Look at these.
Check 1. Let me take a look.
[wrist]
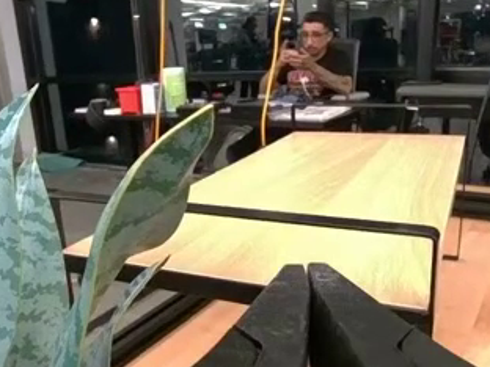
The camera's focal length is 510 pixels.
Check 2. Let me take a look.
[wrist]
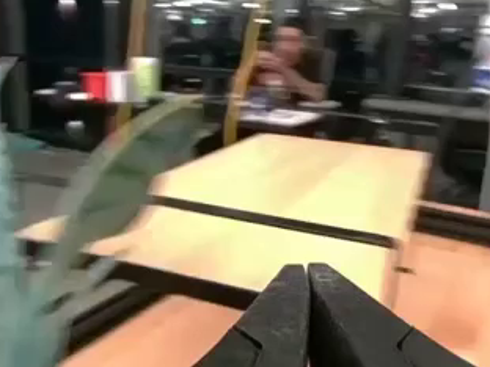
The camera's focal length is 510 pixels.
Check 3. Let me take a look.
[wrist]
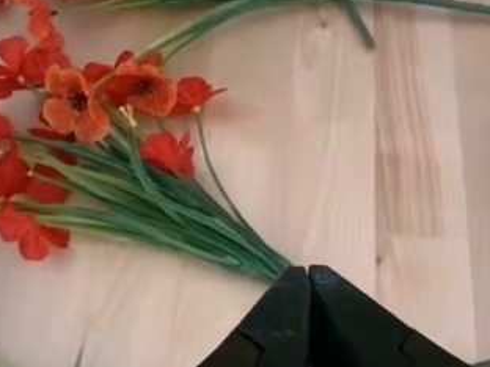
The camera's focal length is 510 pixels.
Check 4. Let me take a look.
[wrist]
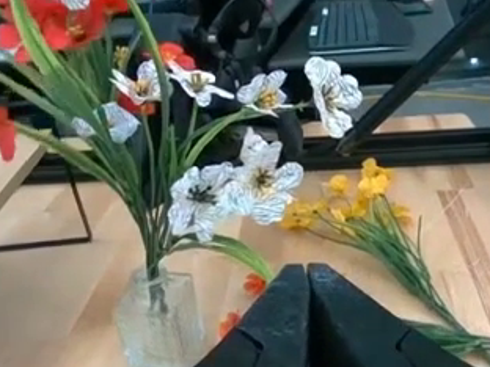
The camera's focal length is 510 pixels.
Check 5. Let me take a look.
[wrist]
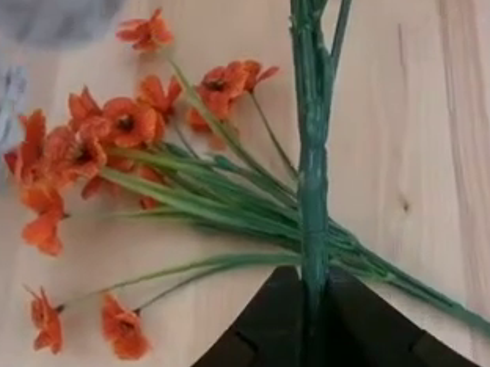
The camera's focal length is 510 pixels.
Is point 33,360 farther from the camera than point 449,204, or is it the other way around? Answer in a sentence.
My answer is point 449,204.
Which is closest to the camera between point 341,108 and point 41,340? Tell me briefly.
Point 41,340.
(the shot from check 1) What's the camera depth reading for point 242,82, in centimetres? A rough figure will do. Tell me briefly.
Around 360 cm.
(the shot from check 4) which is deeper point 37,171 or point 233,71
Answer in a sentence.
Point 37,171 is the more distant one.
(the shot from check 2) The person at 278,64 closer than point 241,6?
Yes
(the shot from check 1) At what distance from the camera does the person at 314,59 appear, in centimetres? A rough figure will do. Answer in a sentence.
The person at 314,59 sits about 299 cm away.
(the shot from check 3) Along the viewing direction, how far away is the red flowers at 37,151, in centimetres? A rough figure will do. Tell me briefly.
Around 25 cm.
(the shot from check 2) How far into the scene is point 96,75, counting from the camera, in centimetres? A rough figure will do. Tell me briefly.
249 cm.
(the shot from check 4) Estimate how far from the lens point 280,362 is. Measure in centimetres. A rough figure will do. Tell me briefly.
Depth: 6 cm.
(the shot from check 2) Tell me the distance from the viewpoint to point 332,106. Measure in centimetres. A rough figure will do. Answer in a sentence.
Point 332,106 sits about 292 cm away.
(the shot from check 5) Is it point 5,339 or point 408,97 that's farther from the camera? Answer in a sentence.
The more distant is point 408,97.
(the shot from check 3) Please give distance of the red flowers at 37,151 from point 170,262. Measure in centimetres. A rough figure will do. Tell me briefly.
Around 8 cm.
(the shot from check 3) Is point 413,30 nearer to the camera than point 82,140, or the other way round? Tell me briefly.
Going with point 82,140.
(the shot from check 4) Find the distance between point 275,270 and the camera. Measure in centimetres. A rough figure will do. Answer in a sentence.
The camera is 52 cm from point 275,270.
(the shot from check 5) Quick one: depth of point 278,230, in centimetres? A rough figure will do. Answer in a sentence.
I'd estimate 26 cm.
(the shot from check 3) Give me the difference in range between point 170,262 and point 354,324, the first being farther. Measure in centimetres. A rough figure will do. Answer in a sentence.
It's 17 cm deeper.
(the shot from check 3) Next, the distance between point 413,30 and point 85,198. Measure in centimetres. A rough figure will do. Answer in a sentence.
They're about 21 cm apart.
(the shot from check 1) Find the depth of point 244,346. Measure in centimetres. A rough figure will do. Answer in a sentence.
I'd estimate 7 cm.
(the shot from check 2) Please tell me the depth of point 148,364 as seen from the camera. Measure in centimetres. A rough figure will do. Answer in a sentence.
It's about 40 cm away.
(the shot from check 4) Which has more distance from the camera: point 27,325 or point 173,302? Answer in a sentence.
It's point 27,325.
